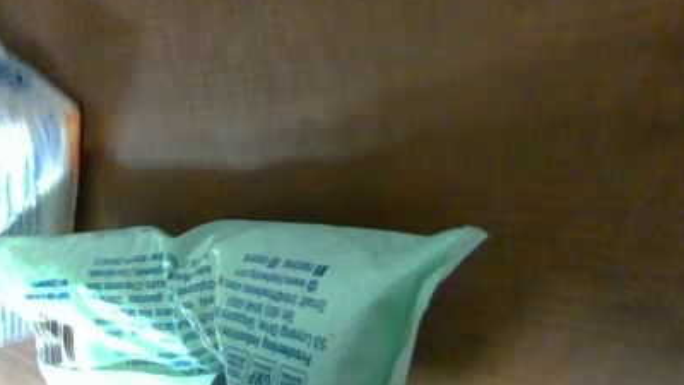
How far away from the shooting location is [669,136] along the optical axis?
6.6cm

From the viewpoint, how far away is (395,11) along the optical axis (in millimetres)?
79

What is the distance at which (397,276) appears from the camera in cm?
7.0

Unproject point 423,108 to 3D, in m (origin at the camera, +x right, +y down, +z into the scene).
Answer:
(0.011, -0.012, 0.081)

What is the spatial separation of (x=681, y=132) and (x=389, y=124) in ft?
0.120

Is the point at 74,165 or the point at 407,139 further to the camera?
the point at 74,165

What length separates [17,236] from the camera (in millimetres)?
119

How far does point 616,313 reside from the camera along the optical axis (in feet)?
0.250

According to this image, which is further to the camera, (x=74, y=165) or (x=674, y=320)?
(x=74, y=165)

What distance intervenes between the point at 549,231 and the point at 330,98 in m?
0.038

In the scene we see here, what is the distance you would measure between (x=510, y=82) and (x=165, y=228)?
8.3 centimetres

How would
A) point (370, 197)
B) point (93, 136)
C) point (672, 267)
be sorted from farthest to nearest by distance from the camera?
point (93, 136), point (370, 197), point (672, 267)

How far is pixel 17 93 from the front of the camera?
11.9 cm

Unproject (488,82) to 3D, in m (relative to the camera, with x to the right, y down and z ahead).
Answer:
(0.019, -0.014, 0.075)

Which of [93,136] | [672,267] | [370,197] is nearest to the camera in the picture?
[672,267]

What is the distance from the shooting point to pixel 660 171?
0.068m

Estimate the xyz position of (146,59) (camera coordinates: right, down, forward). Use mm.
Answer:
(-39, -27, 109)

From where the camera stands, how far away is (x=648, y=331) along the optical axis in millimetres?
75

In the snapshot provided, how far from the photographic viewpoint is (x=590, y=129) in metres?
0.071

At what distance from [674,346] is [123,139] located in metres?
0.108

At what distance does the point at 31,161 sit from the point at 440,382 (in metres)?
0.098

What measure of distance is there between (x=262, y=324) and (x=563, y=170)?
0.044m
